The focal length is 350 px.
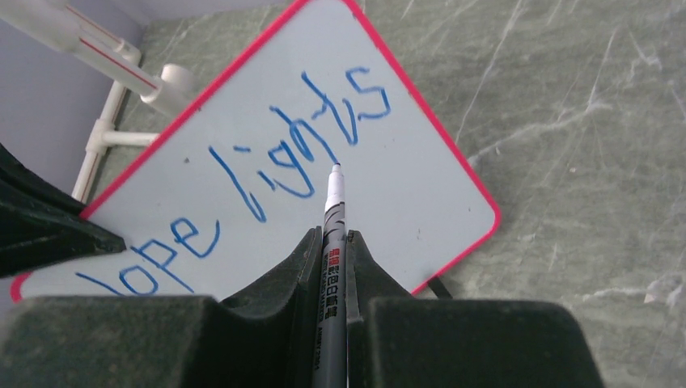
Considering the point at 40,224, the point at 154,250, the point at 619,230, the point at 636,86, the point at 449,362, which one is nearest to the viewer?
the point at 449,362

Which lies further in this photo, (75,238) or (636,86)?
(636,86)

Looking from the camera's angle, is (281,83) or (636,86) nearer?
(281,83)

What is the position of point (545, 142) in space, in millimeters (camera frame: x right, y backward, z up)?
(215, -382, 54)

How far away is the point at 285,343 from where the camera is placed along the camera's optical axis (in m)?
0.067

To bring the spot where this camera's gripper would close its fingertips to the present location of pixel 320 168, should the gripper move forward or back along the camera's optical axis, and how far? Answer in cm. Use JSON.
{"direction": "forward", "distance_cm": 13.4}

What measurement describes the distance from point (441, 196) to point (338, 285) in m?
0.230

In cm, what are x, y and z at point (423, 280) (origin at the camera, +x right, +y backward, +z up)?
(7.7, -36.4, -9.2)

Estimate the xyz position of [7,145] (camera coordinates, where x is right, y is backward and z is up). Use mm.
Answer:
(-609, -619, 83)

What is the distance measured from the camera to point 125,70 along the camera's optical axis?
0.361m

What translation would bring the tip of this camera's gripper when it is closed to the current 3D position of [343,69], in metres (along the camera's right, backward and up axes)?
(0.001, -0.101, 0.106)

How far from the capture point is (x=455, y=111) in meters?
0.434

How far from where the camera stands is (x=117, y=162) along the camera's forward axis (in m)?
0.681

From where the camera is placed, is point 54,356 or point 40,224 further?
point 40,224

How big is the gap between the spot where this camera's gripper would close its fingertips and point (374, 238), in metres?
0.182

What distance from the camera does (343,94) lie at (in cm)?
25.9

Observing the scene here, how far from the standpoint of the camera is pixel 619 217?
1.104ft

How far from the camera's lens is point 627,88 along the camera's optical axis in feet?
1.196

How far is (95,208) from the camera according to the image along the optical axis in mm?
258

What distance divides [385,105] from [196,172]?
15.2cm

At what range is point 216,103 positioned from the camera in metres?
0.243

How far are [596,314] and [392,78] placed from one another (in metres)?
0.286

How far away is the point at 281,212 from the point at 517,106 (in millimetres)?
298

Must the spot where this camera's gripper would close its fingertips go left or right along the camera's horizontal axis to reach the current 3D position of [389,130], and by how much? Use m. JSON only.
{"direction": "right", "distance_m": 0.038}

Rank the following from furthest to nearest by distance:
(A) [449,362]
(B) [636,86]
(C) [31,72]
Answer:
(C) [31,72] → (B) [636,86] → (A) [449,362]

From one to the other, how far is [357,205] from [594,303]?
0.792ft

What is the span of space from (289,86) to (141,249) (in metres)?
0.178
